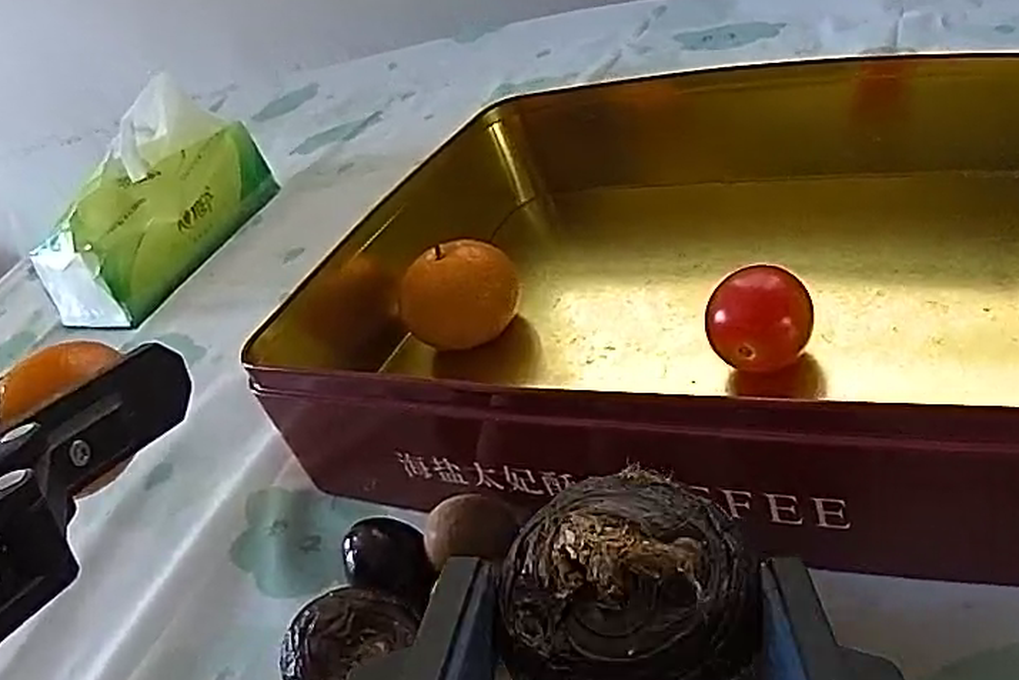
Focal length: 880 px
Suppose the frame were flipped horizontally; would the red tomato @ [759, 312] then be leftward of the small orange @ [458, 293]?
yes
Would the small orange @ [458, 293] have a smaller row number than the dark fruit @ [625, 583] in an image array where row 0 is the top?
yes
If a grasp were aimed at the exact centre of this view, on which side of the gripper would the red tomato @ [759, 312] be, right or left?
right
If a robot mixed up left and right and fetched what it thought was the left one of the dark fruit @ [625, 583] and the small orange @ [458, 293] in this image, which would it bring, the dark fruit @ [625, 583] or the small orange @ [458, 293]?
the dark fruit
